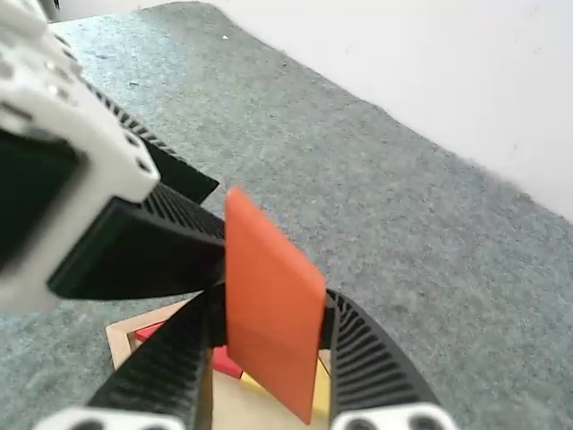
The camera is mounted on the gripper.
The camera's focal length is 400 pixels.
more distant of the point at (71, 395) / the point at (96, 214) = the point at (71, 395)
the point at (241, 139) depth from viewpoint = 47 cm
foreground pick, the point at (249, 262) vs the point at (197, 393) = the point at (197, 393)
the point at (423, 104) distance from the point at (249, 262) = 54 cm
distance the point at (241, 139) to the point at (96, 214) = 39 cm
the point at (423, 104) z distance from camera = 58 cm
